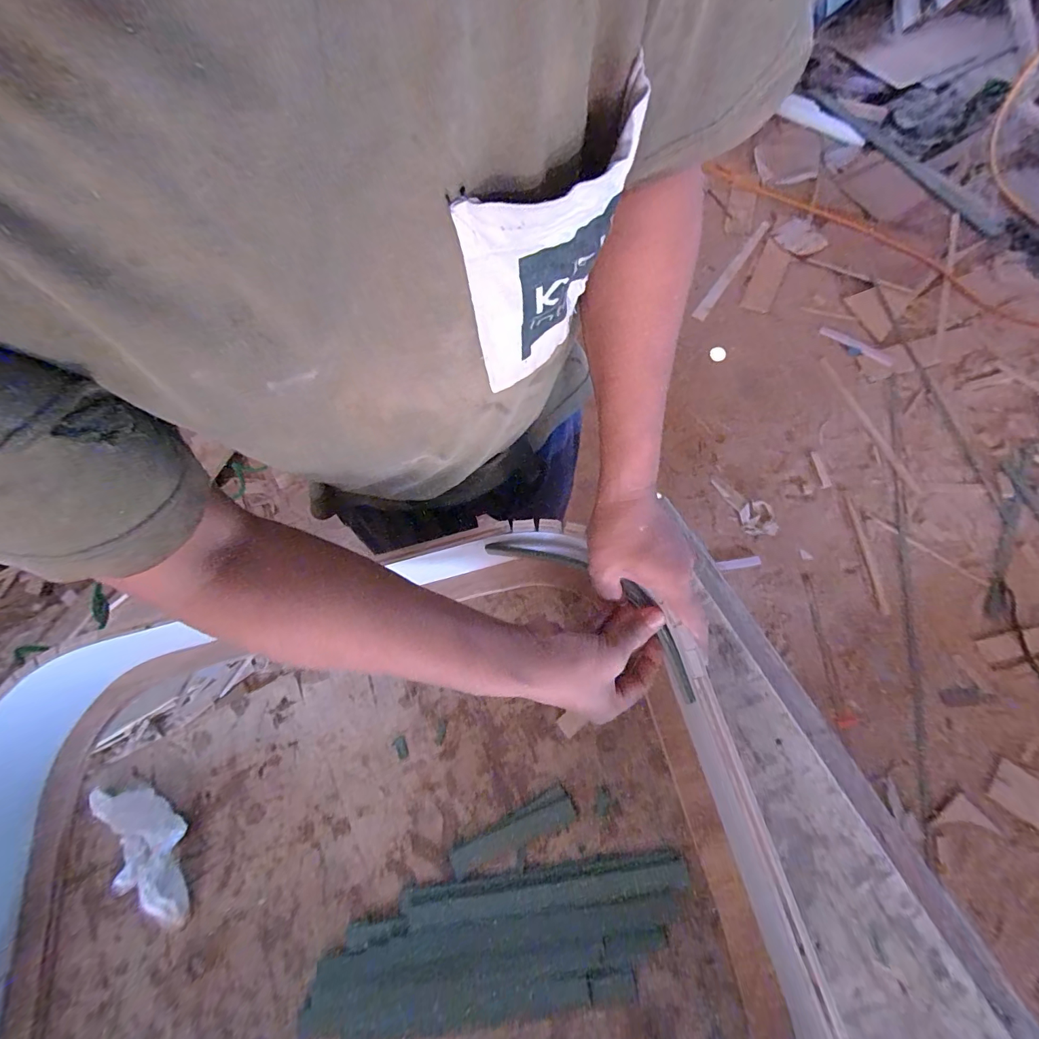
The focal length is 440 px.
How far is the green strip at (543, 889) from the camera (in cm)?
39.3
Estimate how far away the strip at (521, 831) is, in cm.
41.4
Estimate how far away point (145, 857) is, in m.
0.406
